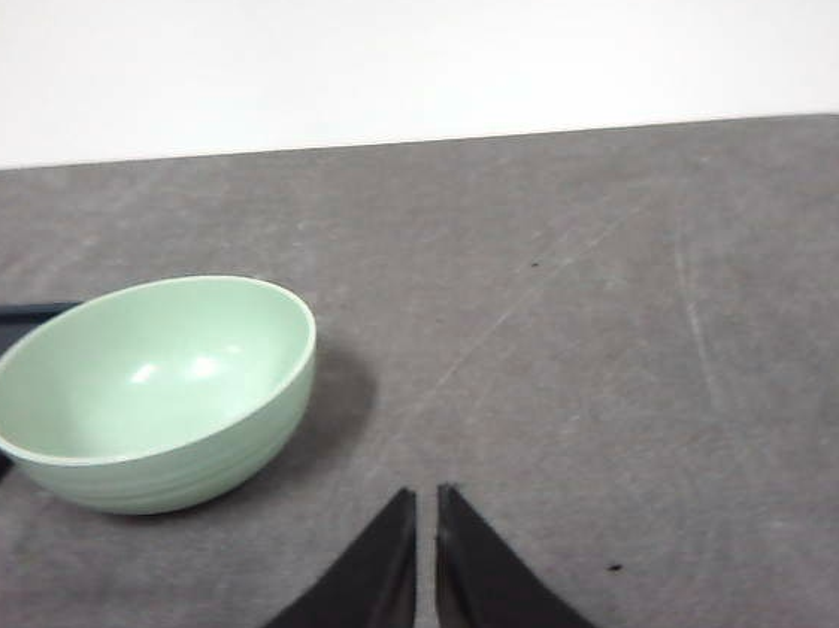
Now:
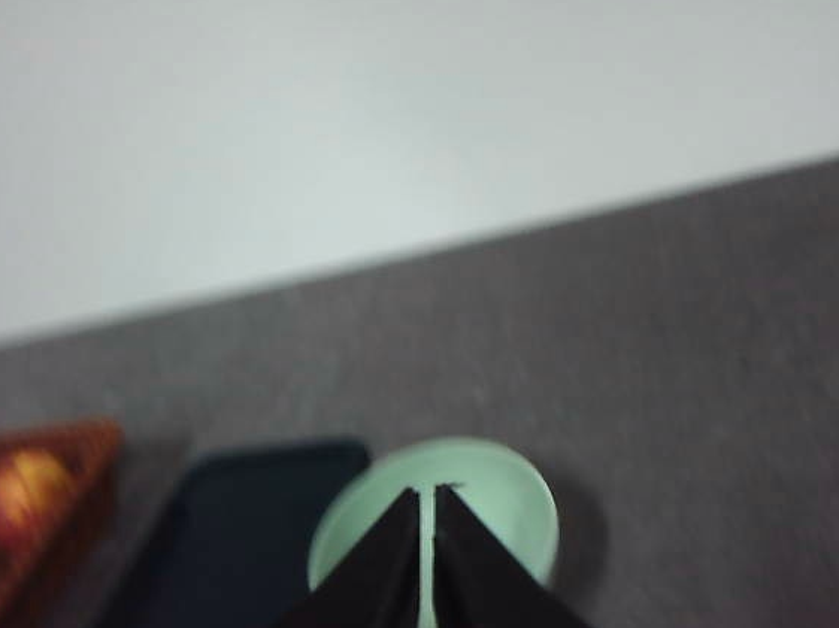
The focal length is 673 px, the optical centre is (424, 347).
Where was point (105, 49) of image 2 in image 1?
out of view
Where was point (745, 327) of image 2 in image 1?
[540, 237]
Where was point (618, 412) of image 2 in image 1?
[406, 296]
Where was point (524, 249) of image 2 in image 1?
[334, 163]
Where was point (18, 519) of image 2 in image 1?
out of view
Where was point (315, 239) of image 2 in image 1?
[95, 120]
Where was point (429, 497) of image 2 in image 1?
[171, 342]
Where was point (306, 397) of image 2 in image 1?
[46, 266]
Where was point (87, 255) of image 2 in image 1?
out of view
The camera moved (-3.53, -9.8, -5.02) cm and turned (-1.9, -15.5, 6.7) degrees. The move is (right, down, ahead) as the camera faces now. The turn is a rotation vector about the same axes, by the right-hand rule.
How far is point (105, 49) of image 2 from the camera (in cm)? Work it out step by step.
Match in image 1: out of view, so can't triangulate
Depth by eye ~ 71.0 cm
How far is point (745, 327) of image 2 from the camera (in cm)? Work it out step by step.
Match in image 1: (540, 237)
Lens distortion: small
Without the rotation = (540, 237) rotated by (1.9, 15.5, -6.7) degrees = (726, 178)
Parallax in y = 178 - 327 = -149 px
Pixels from centre = 178 - 347 = -169 px
Depth = (focal length * move down - pixels from centre * move ahead) / parallax = (673 * (-9.8) - (-169) * (-5.02)) / (-149) = (-6595.4 - 848.38) / (-149) = -7443.78 / (-149) = 50.0 cm
